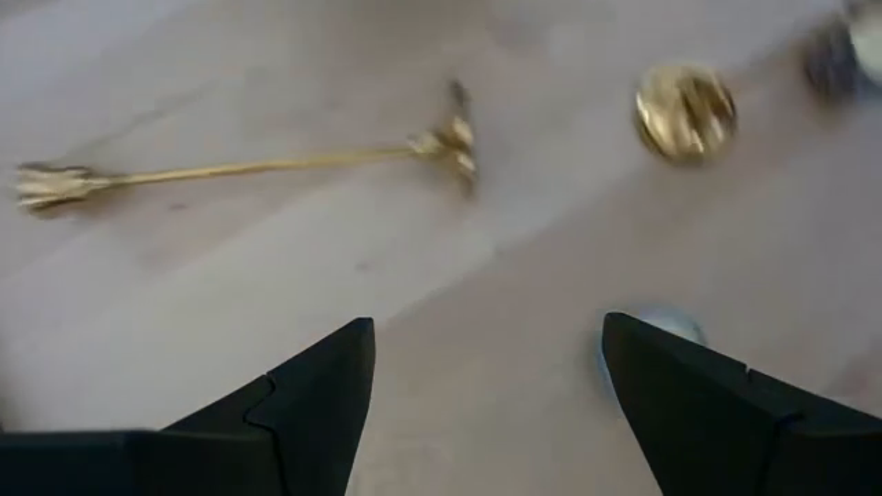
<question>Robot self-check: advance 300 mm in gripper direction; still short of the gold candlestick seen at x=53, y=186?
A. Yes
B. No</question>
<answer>B</answer>
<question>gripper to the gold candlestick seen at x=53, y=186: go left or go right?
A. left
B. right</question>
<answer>A</answer>
